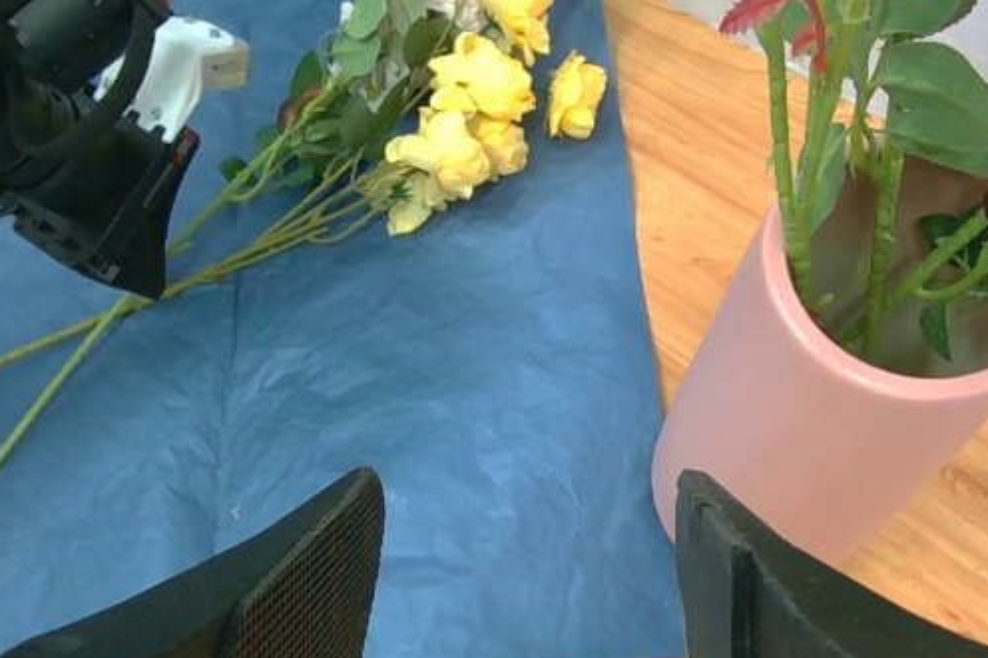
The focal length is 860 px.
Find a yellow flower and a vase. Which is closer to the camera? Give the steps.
Yellow flower: pixel (580, 78), depth ≈ 56.3 cm
Vase: pixel (821, 433), depth ≈ 26.4 cm
Comparison: 26.4 < 56.3
Answer: vase
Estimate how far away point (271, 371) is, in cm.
53.7
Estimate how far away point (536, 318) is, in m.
0.544
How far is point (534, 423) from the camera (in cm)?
51.0
